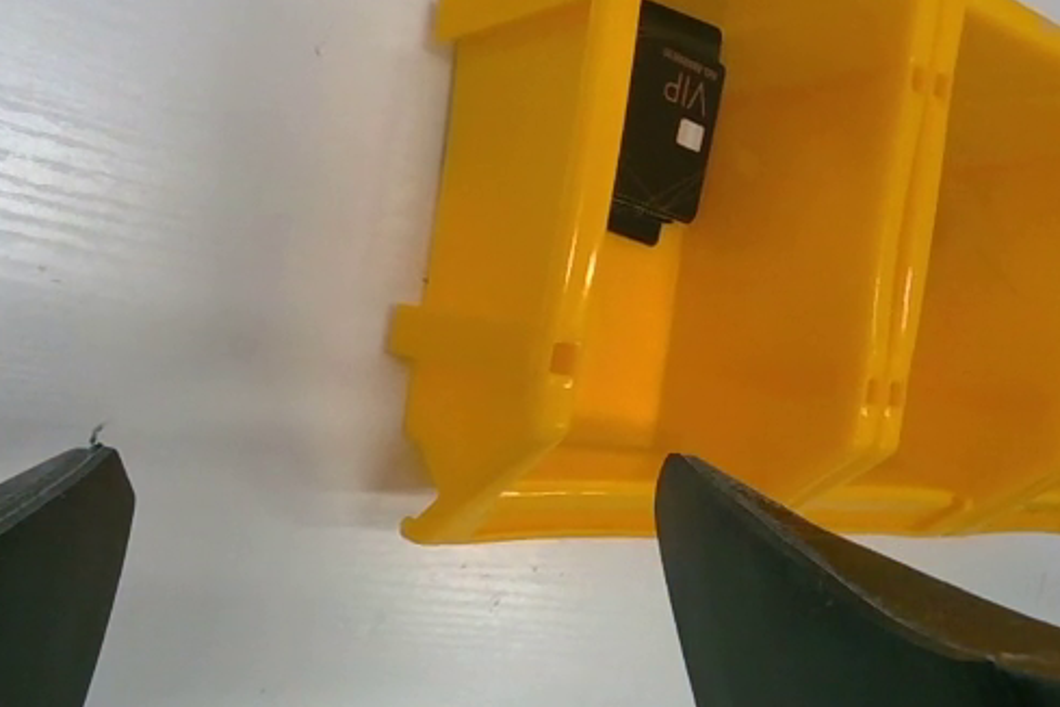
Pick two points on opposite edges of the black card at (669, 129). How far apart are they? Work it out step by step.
True size ≈ 7.3 cm
Endpoints: (652, 242), (687, 15)
Size in the image = √((687 - 652)² + (242 - 15)²) = 230 px
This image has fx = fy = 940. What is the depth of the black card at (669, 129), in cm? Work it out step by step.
Distance from the camera = focal length · true size / size in the image = 940 · 7.3 / 230 = 29.8 cm
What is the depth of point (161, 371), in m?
0.241
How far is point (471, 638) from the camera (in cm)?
29.9
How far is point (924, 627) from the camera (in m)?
0.078
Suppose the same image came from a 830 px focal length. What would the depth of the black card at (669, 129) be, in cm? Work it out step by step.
Distance from the camera = focal length · true size / size in the image = 830 · 7.3 / 230 = 26.3 cm
